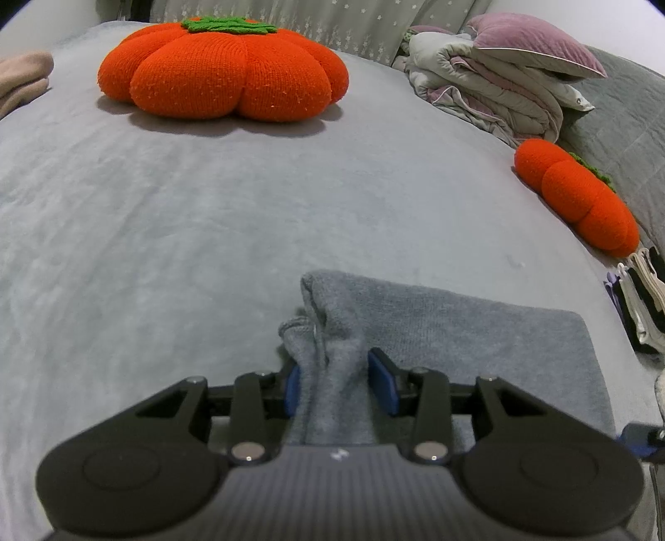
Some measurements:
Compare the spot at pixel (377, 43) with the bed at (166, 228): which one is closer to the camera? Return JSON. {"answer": "bed at (166, 228)"}
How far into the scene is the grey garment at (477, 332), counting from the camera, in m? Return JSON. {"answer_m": 0.177}
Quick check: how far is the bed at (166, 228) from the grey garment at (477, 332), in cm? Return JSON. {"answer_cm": 22.0}
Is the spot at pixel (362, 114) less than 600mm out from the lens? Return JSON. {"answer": true}
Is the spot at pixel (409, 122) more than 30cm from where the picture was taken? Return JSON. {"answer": true}
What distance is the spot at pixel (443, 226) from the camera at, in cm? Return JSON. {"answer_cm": 31.8}
